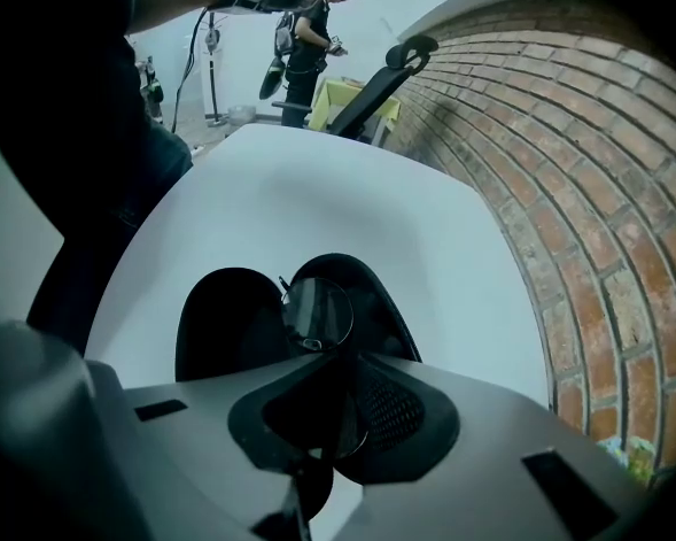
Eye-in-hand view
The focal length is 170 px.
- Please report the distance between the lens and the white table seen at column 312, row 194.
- It's about 213 millimetres away.
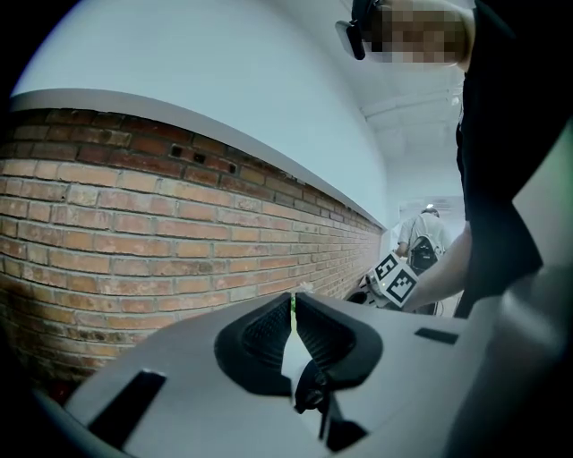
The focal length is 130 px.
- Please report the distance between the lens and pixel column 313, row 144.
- It's about 553 millimetres away.
